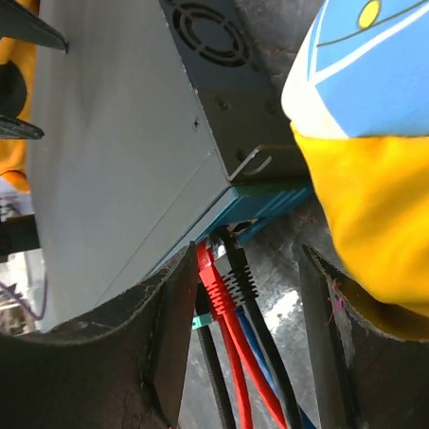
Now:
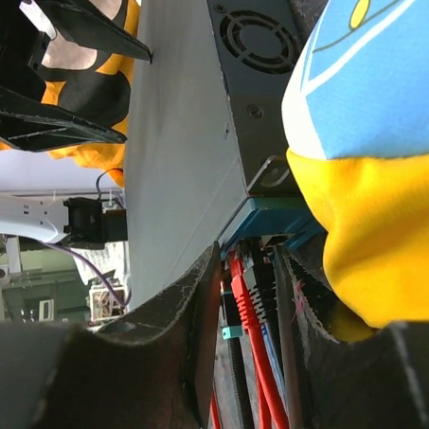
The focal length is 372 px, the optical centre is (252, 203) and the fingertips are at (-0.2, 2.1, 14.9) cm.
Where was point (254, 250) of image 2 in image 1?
[225, 237]
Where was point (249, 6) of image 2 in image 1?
out of view
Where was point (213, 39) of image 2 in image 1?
[168, 31]
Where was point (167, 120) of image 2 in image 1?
[97, 114]
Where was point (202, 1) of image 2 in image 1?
out of view
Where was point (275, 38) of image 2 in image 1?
[224, 32]
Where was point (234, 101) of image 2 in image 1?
[202, 94]
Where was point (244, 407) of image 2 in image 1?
[224, 401]
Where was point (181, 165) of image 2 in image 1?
[125, 160]
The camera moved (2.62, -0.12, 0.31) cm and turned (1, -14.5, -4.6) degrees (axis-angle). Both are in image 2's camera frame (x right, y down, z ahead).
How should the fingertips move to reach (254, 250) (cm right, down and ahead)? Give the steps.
Match in image 1: (225, 237)
Lens distortion: small
Corrected for the turn = (225, 237) rotated by (-1, 14.5, 4.6) degrees = (317, 246)
Shift in x = 317 - 254 = 63 px
Pixels from centre = 317 - 252 = 65 px
Depth = (focal length · move right - pixels from centre · move ahead) / shift = (372 · 2.62 - 65 · 0.31) / 63 = (974.64 - 20.15) / 63 = 954.49 / 63 = 15.2 cm
Right of the camera = (x - centre x) · depth / focal length = (254 - 252) · 15.2 / 372 = 0.1 cm
Down from the camera = (y - centre y) · depth / focal length = (250 - 203) · 15.2 / 372 = 1.9 cm
Offset = (right, down, depth) - fingertips = (0.1, 1.9, 15.2) - (-0.2, 2.1, 14.9) = (0.3, -0.2, 0.3) cm
Between the fingers? yes
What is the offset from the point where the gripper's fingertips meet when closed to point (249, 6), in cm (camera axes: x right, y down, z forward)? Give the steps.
Match in image 1: out of view, so can't triangulate
Depth ≈ 16.8 cm
Right of the camera = (x - centre x) · depth / focal length = (249 - 252) · 16.8 / 372 = -0.1 cm
Down from the camera = (y - centre y) · depth / focal length = (6 - 203) · 16.8 / 372 = -8.9 cm
Offset = (right, down, depth) - fingertips = (-0.1, -8.9, 16.8) - (-0.2, 2.1, 14.9) = (0.1, -11.0, 1.9) cm
Between the fingers? no
